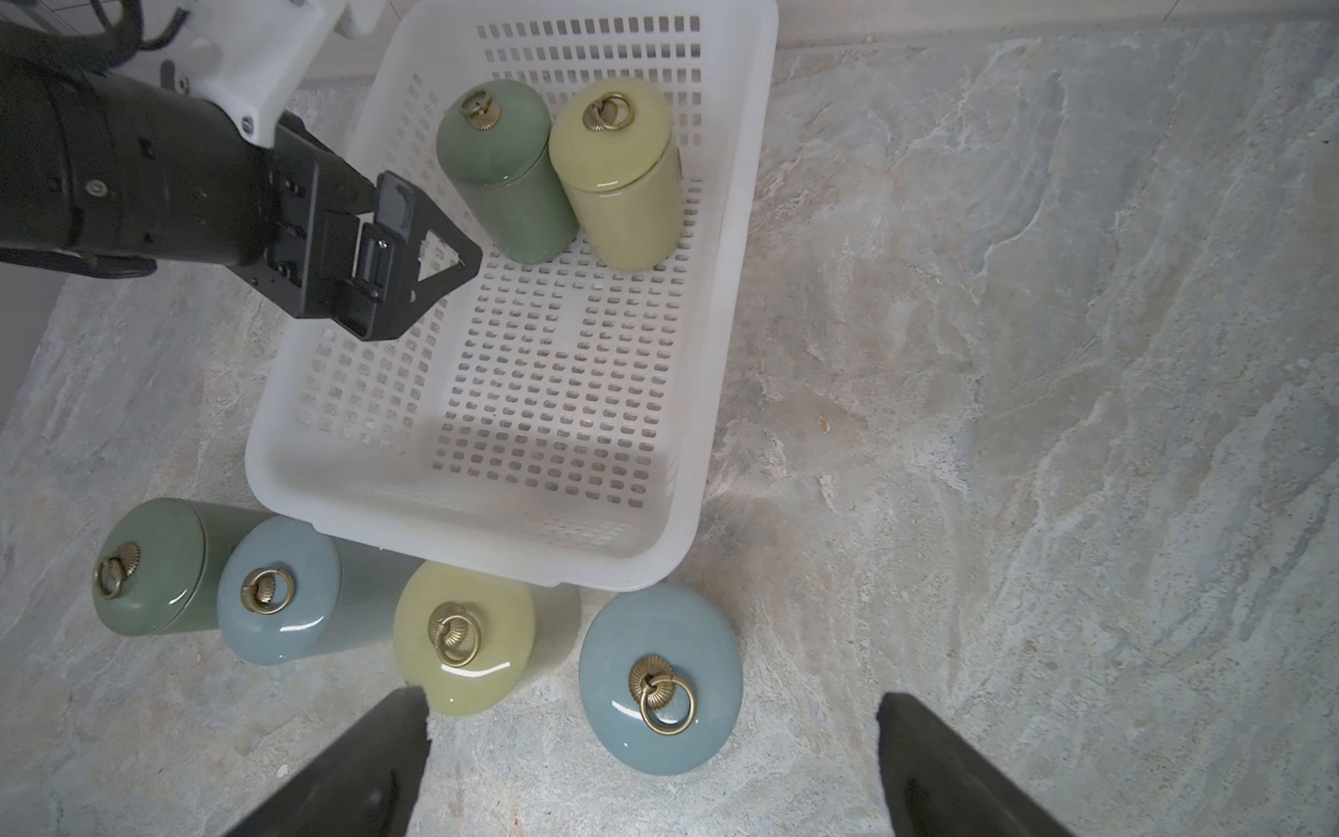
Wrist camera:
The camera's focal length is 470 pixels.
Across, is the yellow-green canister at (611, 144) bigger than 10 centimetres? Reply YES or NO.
NO
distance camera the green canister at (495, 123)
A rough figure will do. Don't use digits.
thirty-one centimetres
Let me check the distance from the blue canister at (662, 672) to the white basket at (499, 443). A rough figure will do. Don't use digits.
twenty-two centimetres
